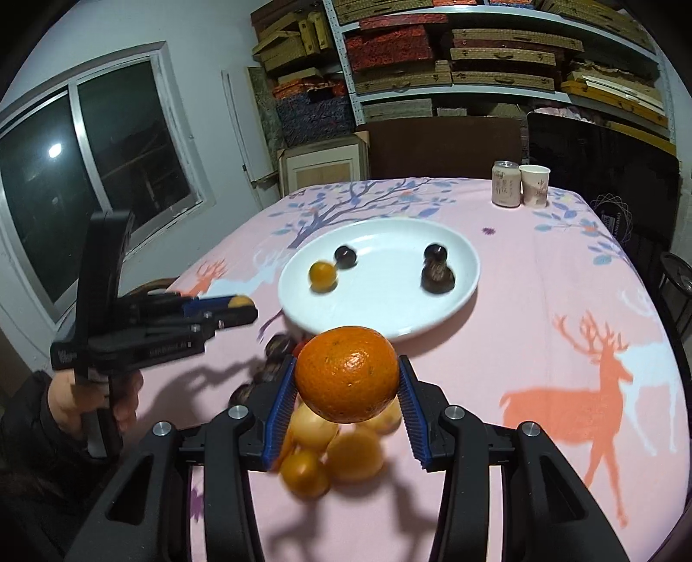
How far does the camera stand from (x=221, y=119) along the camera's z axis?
1215mm

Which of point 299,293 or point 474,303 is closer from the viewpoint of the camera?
point 474,303

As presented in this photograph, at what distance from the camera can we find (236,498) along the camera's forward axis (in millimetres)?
45

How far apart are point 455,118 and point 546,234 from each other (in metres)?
1.050

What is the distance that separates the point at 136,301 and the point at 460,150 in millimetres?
1416

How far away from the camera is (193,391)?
266mm

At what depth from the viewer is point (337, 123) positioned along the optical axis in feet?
4.615

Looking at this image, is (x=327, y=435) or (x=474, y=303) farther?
(x=474, y=303)

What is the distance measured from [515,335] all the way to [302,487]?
24.4 centimetres

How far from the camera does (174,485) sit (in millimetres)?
46

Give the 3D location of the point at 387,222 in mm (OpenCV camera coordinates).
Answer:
(65, -119, 425)

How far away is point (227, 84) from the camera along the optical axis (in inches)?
44.55

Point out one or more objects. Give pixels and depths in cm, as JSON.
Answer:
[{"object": "orange", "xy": [347, 374], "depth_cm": 10.0}]

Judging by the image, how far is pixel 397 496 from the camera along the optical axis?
15.3 centimetres

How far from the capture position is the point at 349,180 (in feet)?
4.711

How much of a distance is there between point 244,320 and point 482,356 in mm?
223

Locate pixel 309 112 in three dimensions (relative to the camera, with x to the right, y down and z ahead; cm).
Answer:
(-24.9, -119.1, 142.6)

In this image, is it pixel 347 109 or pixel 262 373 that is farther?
pixel 347 109
